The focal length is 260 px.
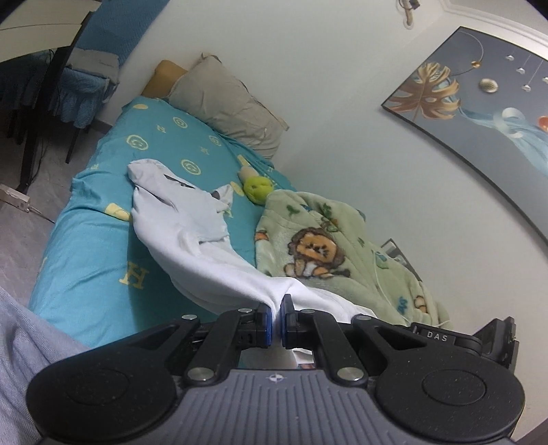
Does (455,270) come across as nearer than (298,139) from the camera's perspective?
Yes

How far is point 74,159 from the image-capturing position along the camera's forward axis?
0.883m

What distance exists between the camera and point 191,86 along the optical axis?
1.032m

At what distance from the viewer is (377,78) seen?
138.1 centimetres

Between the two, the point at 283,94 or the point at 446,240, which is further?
the point at 283,94

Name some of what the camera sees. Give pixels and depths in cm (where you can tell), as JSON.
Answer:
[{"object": "golden leaf", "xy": [425, 96], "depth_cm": 107.1}, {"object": "grey pillow", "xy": [229, 105], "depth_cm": 114.9}, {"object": "small yellow-green plush toy", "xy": [257, 187], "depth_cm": 94.1}, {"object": "cartoon lion", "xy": [318, 246], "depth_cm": 69.5}, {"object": "white cotton garment", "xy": [192, 226]}]

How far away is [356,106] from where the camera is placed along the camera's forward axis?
146.2cm

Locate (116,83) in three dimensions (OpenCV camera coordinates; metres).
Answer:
(-0.695, -0.679, 0.797)

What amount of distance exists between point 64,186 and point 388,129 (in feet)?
5.326

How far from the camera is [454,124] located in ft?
3.030

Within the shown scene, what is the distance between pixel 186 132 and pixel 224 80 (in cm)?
41.3

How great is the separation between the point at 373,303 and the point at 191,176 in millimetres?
619

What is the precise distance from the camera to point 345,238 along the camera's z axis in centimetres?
74.0

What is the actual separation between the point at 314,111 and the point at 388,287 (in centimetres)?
127.9

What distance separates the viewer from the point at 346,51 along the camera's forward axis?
126.1 centimetres

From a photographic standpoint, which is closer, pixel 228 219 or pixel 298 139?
pixel 228 219

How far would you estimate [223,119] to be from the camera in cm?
116.5

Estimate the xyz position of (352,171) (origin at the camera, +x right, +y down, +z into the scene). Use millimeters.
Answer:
(426, -380, 1355)
